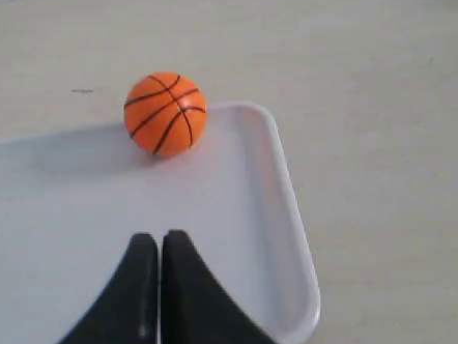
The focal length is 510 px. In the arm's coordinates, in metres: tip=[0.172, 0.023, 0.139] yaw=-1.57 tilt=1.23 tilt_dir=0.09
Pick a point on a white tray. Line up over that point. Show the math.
White tray: pixel (27, 249)
Spot straight below the gripper: below the image
Gap right in the image: about -0.126 m
Gap up in the image: about 0.142 m
Image right, in the arm's axes = (cos(yaw), sin(yaw)) = (cos(-1.57), sin(-1.57)) = (0.001, -1.000)
Image up, in the arm's axes = (-sin(yaw), cos(yaw)) = (1.000, 0.001)
Move = gap right * image right + gap up * image up = -0.126 * (0.001, -1.000) + 0.142 * (1.000, 0.001) = (0.142, 0.126) m
Goal = tip + move = (0.172, 0.023) + (0.142, 0.126) = (0.314, 0.149) m
Distance to move = sqrt(0.142^2 + 0.126^2) = 0.190 m
Lined up to begin with (within 0.02 m)? 0.190 >= 0.02, so no
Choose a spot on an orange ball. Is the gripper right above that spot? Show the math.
Orange ball: pixel (163, 113)
Spot straight below the gripper: below the image
Gap right in the image: about -0.022 m
Gap up in the image: about 0.209 m
Image right, in the arm's axes = (cos(yaw), sin(yaw)) = (cos(-1.57), sin(-1.57)) = (0.001, -1.000)
Image up, in the arm's axes = (-sin(yaw), cos(yaw)) = (1.000, 0.001)
Move = gap right * image right + gap up * image up = -0.022 * (0.001, -1.000) + 0.209 * (1.000, 0.001) = (0.209, 0.022) m
Goal = tip + move = (0.172, 0.023) + (0.209, 0.022) = (0.381, 0.045) m
Distance to move = sqrt(0.209^2 + 0.022^2) = 0.210 m
Lined up (within 0.02 m)? 0.210 >= 0.02, so no
